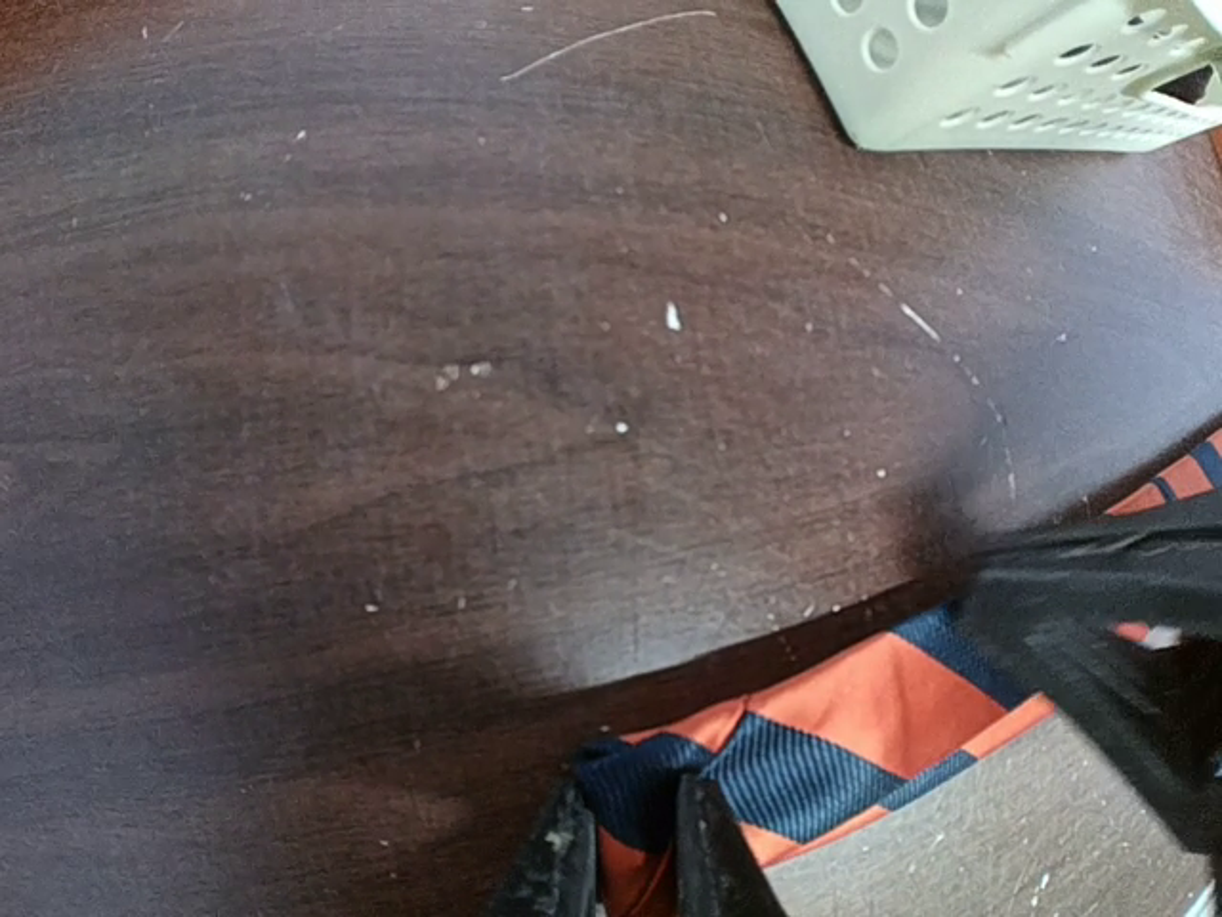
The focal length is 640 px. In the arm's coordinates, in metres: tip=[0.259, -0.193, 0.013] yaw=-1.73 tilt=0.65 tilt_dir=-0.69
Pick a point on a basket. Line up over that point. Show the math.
Basket: pixel (919, 75)
Going straight down, the gripper lands at: (635, 804)
Error right in the image: about 0.048 m
Error up in the image: about 0.127 m
Image right, in the arm's axes = (cos(yaw), sin(yaw)) = (cos(-1.73), sin(-1.73)) = (-0.159, -0.987)
Image up, in the arm's axes = (-sin(yaw), cos(yaw)) = (0.987, -0.159)
Move = error right * image right + error up * image up = 0.048 * (-0.159, -0.987) + 0.127 * (0.987, -0.159) = (0.118, -0.068) m
Target = tip + move = (0.259, -0.193) + (0.118, -0.068) = (0.377, -0.261) m
Distance to move = sqrt(0.118^2 + (-0.068)^2) = 0.136 m
Lined up before moving (within 0.02 m)? 0.136 >= 0.02, so no
